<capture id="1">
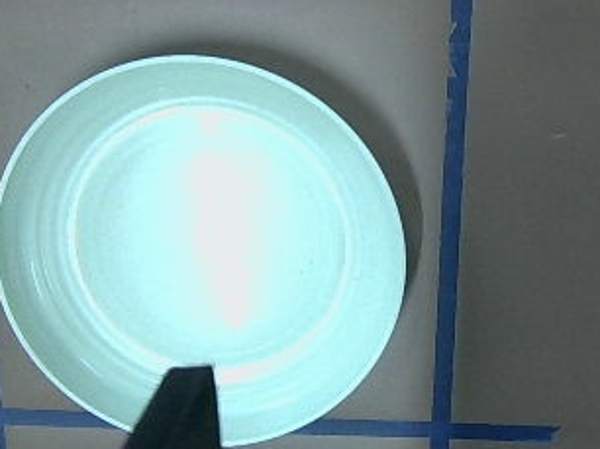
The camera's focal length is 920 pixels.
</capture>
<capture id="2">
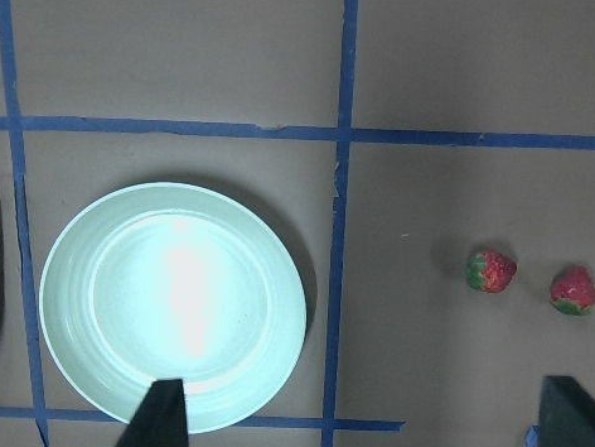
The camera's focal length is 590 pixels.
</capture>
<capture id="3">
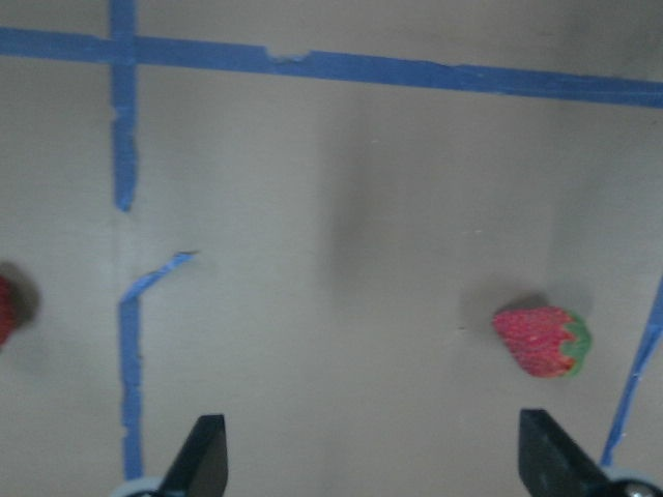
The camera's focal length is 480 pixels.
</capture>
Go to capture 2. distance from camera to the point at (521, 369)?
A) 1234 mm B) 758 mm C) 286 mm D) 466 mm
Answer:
D
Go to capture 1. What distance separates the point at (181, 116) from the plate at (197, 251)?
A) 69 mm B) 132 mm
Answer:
A
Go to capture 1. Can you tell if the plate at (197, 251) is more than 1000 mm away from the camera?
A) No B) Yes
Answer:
A
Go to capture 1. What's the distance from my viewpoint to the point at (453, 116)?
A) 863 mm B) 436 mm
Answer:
B
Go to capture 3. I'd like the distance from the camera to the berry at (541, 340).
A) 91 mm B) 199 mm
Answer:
B
